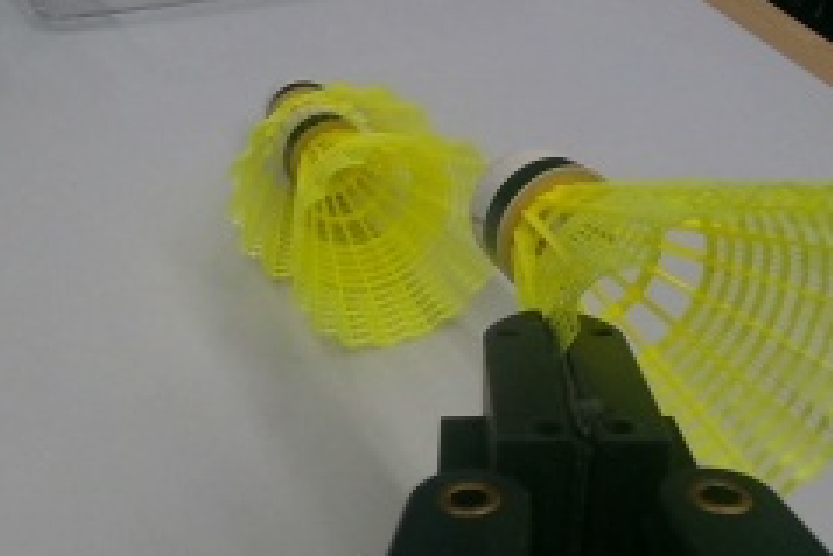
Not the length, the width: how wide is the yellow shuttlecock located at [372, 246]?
Approx. 0.077 m
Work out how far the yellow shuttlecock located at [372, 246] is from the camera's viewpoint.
Approx. 0.238 m
